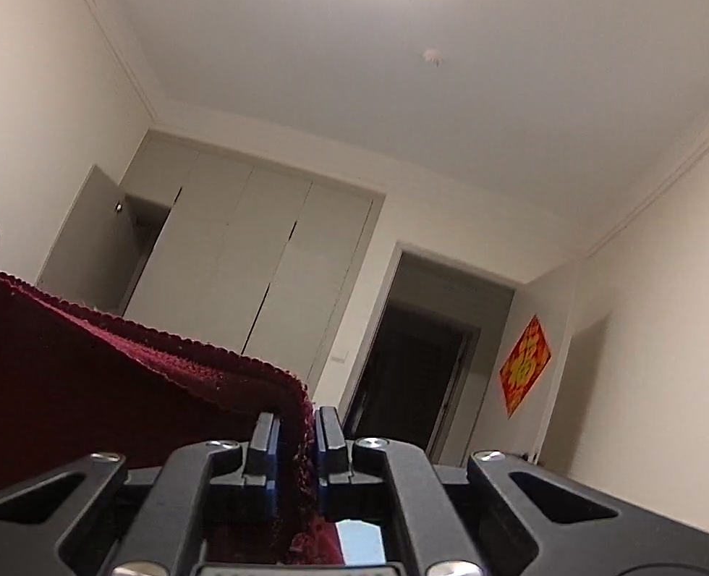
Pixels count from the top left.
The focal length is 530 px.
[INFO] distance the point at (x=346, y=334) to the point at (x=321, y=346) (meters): 0.17
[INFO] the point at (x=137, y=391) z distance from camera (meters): 0.14
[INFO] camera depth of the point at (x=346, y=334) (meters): 3.25
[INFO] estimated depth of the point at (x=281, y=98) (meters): 3.33
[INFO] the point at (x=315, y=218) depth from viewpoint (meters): 3.47
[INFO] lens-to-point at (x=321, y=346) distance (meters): 3.22
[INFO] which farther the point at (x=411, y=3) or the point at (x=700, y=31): point at (x=411, y=3)
